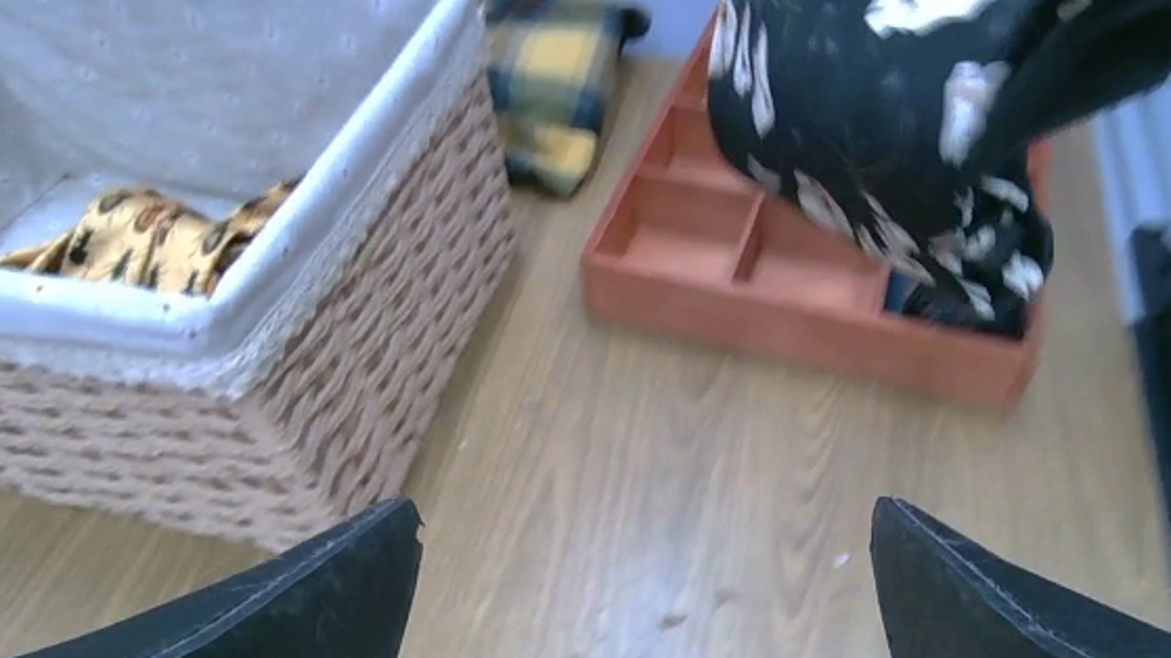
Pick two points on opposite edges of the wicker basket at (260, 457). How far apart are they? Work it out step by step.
Physical size ≈ 29.1 cm
Opposite edges: (63, 505), (508, 209)
Apparent size = √((508 − 63)² + (505 − 209)²) = 534 px
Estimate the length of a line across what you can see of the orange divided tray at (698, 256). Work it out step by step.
Physical size ≈ 27.4 cm
Opposite edges: (631, 169), (1022, 388)
Apparent size = √((1022 − 631)² + (388 − 169)²) = 448 px
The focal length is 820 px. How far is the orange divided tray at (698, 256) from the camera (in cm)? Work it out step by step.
Distance from the camera = focal length × physical size / apparent size = 820 × 27.4 / 448 = 50.2 cm
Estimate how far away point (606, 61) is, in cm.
61.2
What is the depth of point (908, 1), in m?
0.137
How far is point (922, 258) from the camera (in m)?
0.170
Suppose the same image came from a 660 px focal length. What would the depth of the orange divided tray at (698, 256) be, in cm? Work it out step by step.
Distance from the camera = focal length × physical size / apparent size = 660 × 27.4 / 448 = 40.4 cm
